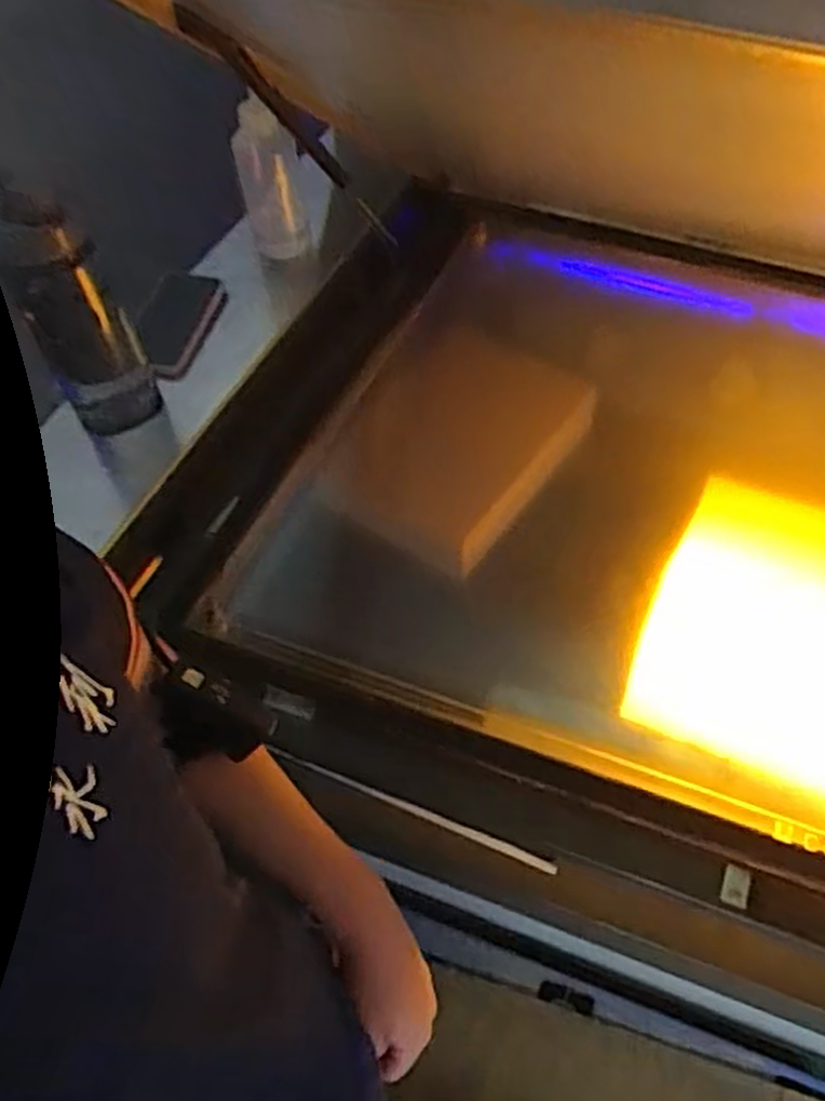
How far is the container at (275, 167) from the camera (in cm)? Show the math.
Opposite edges: (250, 92), (288, 262)
Physical size ≈ 20.8 cm
Size in the image = √((288 − 250)² + (262 − 92)²) = 174 px
Focal length ≈ 840 px
Depth = focal length × physical size ÷ size in the image = 840 × 20.8 ÷ 174 = 100.4 cm
